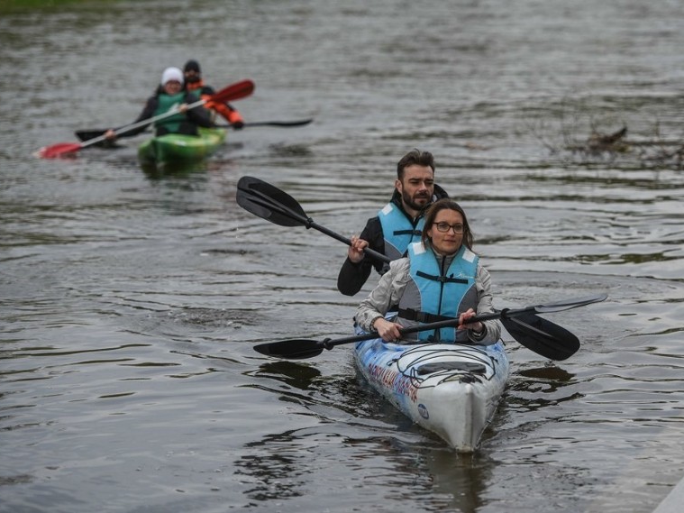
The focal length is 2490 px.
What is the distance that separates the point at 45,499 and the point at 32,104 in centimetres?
3120

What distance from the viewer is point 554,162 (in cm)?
3120

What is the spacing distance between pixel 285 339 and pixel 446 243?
3.41 m

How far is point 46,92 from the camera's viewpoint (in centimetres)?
4572

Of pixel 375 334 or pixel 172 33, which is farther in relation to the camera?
pixel 172 33

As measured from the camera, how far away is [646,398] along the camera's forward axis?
49.6 feet

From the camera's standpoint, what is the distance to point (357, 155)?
110 ft

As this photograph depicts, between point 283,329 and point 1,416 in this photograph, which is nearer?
point 1,416

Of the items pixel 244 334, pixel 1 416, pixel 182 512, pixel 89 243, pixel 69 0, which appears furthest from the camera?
pixel 69 0

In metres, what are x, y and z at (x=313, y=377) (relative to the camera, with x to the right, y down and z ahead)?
(-0.19, 0.80, 16.39)

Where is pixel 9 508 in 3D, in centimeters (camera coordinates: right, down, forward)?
(-161, 122, 1202)

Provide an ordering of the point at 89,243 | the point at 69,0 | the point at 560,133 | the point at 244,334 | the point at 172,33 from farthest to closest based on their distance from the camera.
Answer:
1. the point at 69,0
2. the point at 172,33
3. the point at 560,133
4. the point at 89,243
5. the point at 244,334

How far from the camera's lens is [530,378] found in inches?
635

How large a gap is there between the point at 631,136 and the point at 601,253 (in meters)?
12.3

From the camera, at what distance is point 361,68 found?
5106 centimetres

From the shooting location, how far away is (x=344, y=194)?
2816cm

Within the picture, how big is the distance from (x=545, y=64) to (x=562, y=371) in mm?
35724

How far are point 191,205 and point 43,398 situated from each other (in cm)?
1274

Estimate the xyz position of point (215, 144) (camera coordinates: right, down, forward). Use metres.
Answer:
(-1.77, -1.57, 34.92)

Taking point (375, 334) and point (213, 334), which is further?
point (213, 334)

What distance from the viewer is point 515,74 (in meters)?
49.0

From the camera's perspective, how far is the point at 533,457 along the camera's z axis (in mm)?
13166

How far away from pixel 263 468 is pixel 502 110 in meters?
27.4
